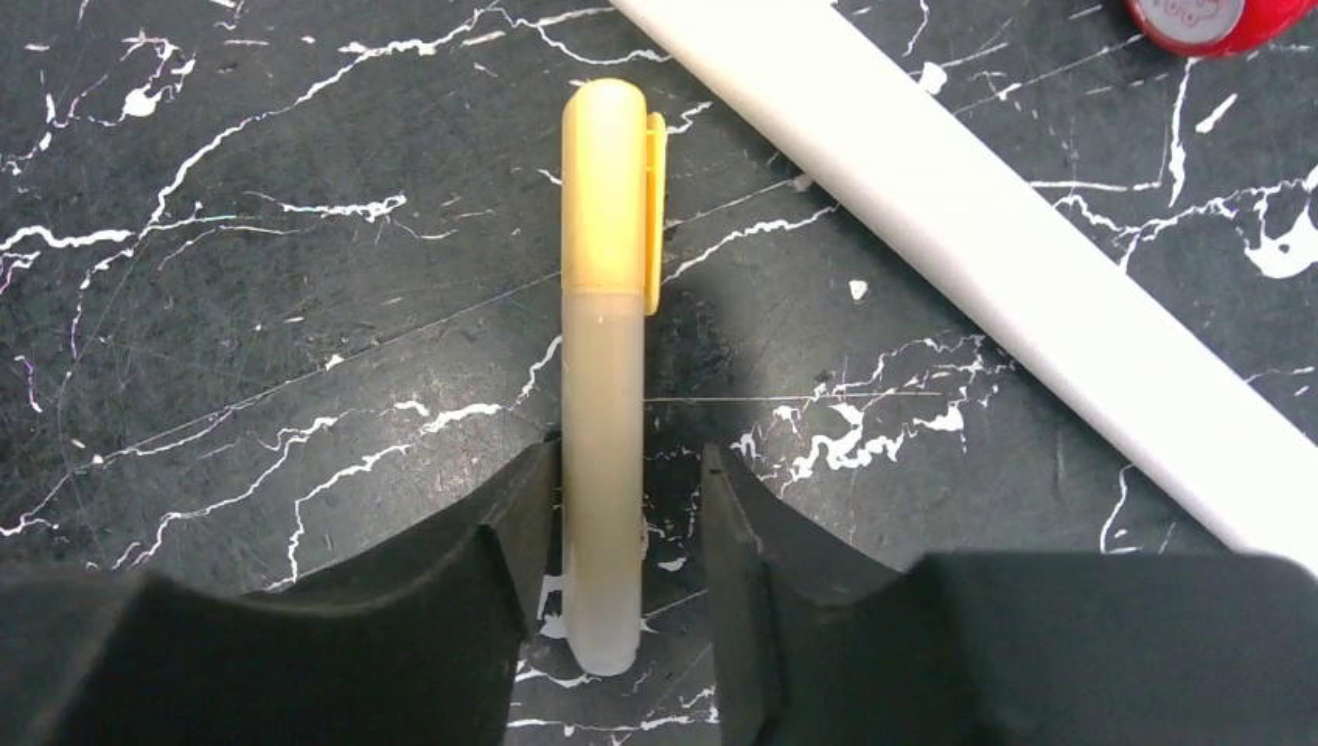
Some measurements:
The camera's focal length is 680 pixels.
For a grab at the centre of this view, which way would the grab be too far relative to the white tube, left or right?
Left.
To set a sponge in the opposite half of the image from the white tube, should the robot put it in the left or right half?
Left.
